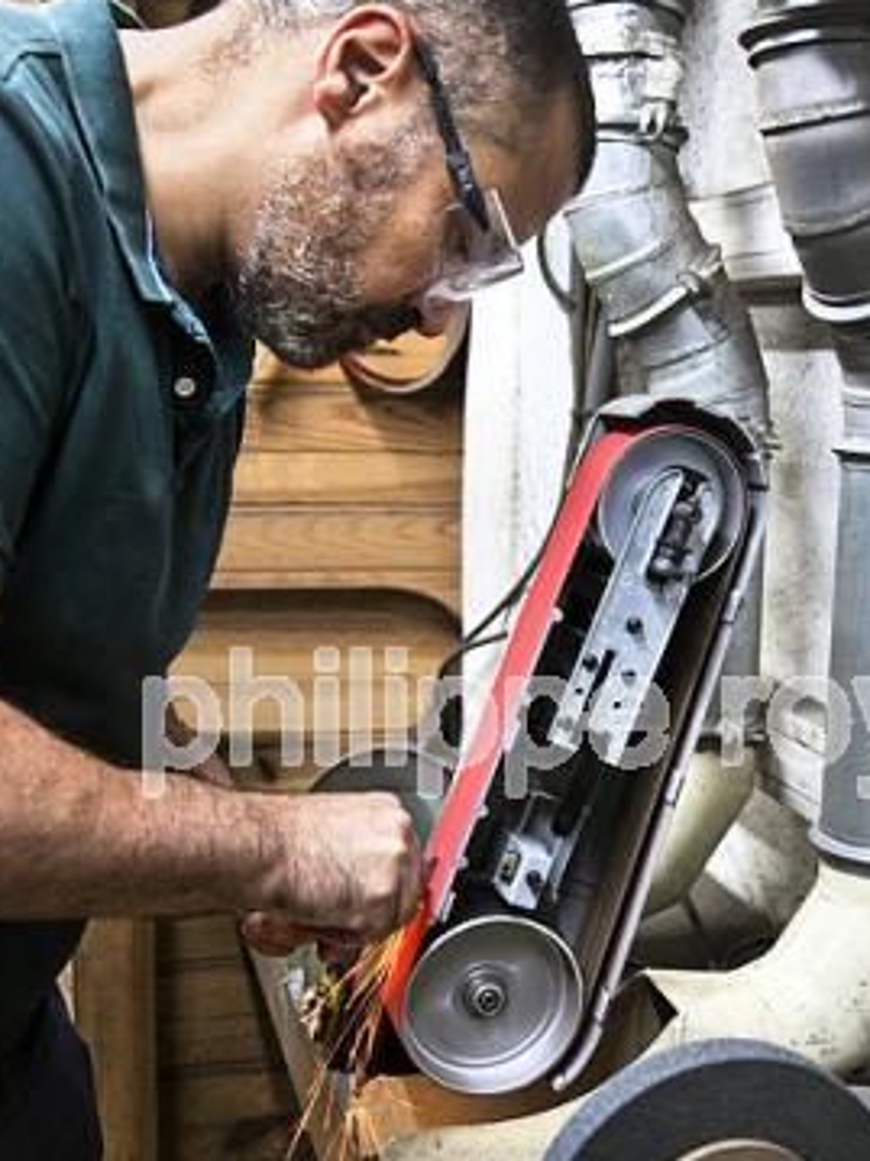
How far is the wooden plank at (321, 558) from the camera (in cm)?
239.6
